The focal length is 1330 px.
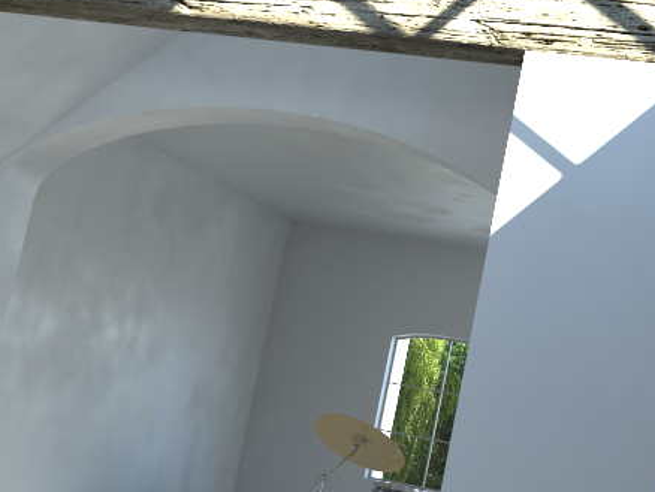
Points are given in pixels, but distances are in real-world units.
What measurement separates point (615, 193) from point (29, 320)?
5230 millimetres

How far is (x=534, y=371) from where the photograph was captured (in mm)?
3938

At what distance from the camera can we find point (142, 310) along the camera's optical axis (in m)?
9.58

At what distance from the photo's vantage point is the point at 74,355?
8.89 m

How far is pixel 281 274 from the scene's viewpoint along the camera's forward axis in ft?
37.6

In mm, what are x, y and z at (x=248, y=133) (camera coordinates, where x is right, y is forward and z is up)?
(-466, 8217, 680)

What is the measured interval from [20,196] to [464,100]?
224 cm

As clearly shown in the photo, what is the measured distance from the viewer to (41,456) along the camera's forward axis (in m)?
8.71

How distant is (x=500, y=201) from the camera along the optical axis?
4.09 meters

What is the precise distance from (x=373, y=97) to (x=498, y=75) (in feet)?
1.84

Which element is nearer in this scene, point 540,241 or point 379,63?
point 540,241

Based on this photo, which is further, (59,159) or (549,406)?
(59,159)

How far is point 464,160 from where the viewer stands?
217 inches

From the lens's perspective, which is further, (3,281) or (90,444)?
(90,444)

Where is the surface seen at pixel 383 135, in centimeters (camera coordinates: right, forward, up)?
(24, 570, 47)

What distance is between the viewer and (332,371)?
36.5 ft

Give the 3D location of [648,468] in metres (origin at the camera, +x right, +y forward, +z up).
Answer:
(0.93, 3.75, -0.65)

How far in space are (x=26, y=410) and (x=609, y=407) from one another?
5.41 m

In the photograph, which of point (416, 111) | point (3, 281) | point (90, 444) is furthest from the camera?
point (90, 444)

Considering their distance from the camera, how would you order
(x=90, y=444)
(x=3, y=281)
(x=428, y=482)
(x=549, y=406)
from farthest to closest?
1. (x=428, y=482)
2. (x=90, y=444)
3. (x=3, y=281)
4. (x=549, y=406)

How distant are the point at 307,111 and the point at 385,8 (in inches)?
58.9

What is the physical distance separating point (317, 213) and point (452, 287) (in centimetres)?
126

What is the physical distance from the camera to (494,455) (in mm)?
3935
